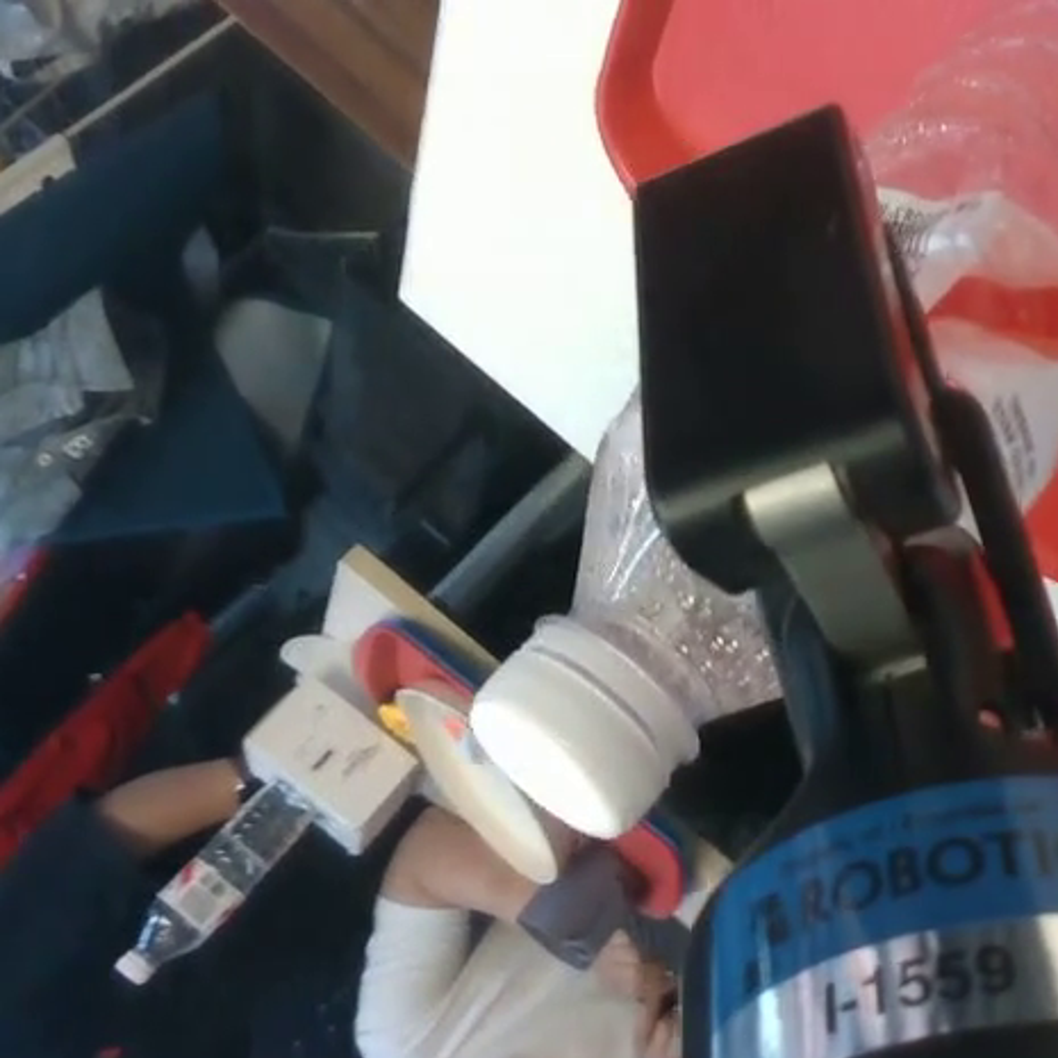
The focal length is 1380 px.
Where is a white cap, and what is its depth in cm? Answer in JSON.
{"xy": [574, 717], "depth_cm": 20.6}
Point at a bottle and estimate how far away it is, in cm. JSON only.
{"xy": [240, 854], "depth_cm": 130.8}
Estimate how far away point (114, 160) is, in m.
1.62
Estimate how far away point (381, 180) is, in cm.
210.7
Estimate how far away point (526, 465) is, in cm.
157.4
